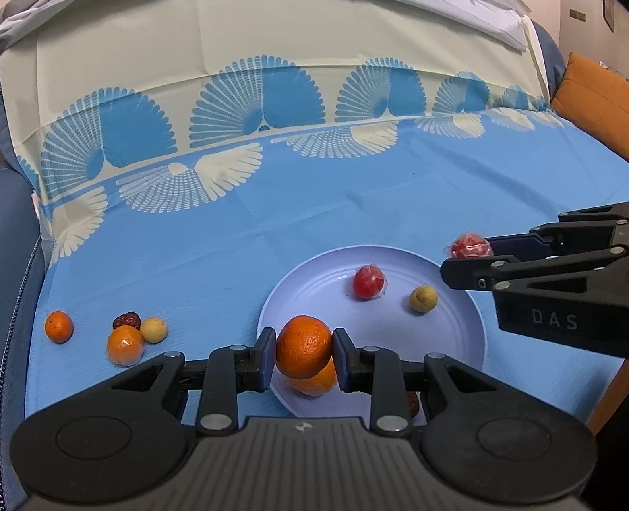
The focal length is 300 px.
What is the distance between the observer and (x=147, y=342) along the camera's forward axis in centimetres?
26.3

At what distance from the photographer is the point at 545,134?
68.0 centimetres

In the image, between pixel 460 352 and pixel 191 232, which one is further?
pixel 191 232

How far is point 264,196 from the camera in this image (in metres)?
0.433

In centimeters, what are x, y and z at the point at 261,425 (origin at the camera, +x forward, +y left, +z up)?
(5.9, 1.2, -3.8)

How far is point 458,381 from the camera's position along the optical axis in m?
0.079

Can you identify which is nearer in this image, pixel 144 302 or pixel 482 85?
pixel 144 302

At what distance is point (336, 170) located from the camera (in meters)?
0.481

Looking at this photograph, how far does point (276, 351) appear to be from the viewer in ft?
0.489

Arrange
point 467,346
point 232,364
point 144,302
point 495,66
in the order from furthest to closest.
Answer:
point 495,66
point 144,302
point 467,346
point 232,364

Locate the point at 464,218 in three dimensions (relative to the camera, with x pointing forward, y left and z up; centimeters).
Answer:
(38.7, -21.4, 5.3)

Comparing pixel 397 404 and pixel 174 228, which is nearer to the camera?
pixel 397 404

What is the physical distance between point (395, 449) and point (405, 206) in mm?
391

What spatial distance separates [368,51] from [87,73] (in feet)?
1.879

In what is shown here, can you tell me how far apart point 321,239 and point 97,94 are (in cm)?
46.3

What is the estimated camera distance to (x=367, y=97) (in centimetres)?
60.8

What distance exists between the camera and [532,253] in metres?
0.149

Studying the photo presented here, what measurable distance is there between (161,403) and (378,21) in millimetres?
756

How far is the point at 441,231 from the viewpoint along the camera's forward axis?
0.369 metres

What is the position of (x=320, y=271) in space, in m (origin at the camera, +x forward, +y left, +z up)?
(0.309, -0.006, -0.016)

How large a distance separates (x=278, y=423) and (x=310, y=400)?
17.6 cm

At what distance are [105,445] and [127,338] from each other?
0.237m

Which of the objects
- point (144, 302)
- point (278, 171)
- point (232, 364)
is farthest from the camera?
point (278, 171)
